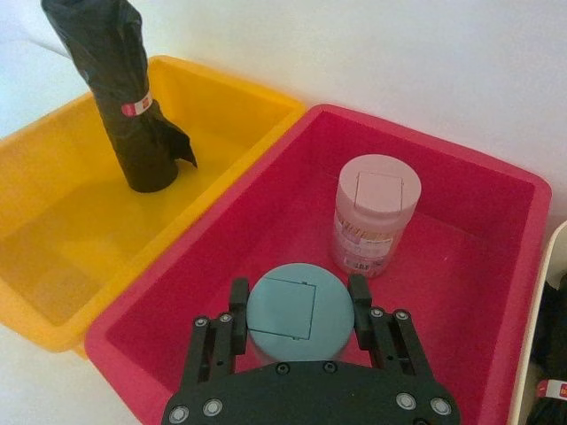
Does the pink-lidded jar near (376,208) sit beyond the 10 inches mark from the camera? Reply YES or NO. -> NO.
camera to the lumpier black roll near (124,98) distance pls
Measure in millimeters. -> 241 millimeters.
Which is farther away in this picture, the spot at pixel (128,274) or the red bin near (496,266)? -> The red bin near (496,266).
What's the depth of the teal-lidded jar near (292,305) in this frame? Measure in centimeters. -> 16.0 centimeters.
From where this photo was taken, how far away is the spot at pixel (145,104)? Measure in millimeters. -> 256 millimeters.
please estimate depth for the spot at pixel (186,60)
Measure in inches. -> 13.2 inches.
